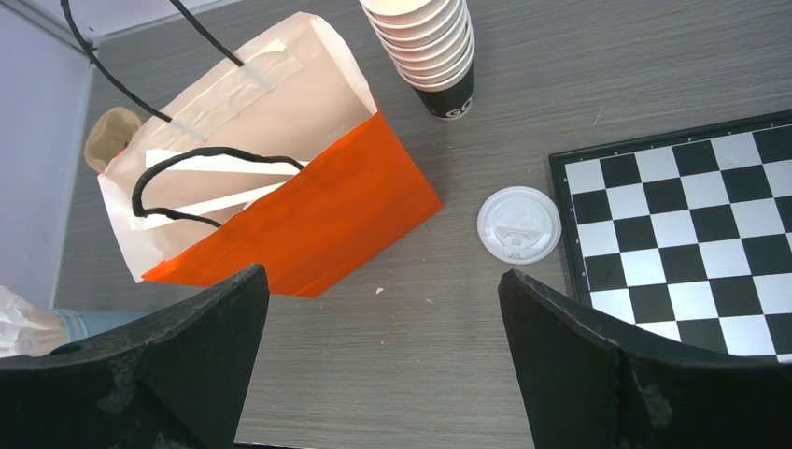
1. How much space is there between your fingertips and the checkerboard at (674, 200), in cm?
40.1 centimetres
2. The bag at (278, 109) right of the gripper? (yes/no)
No
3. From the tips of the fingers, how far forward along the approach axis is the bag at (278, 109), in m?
0.244 metres
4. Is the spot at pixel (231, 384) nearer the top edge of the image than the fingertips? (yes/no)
No
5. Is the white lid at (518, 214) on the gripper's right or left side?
Right
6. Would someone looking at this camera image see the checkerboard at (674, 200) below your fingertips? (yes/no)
No
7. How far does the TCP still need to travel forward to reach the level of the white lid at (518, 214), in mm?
232 millimetres
